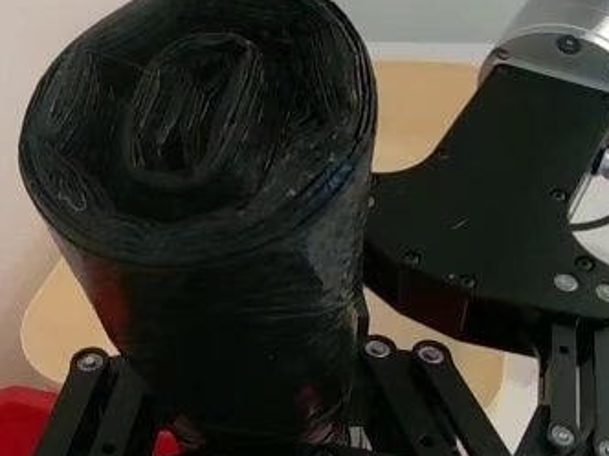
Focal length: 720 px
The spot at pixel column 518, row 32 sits 25 cm from the camera.
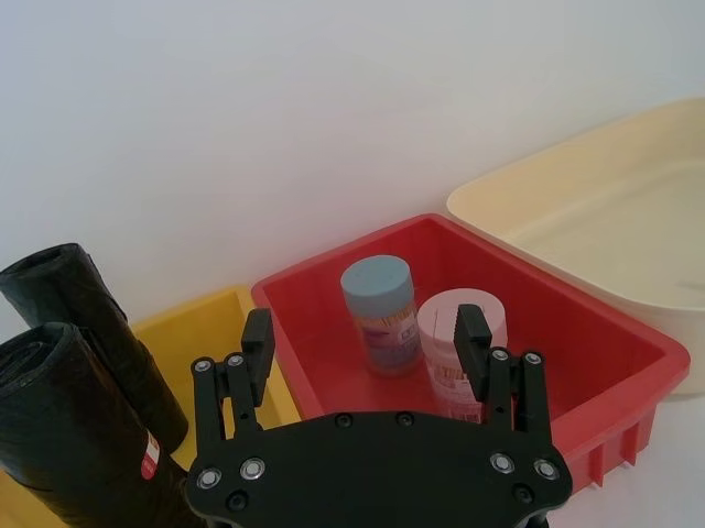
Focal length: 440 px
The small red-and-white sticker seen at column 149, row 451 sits 20 cm from the camera.
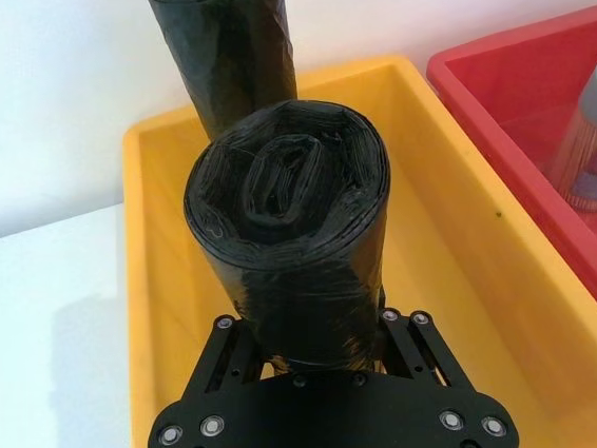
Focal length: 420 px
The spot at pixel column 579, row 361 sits 15 cm from the camera.
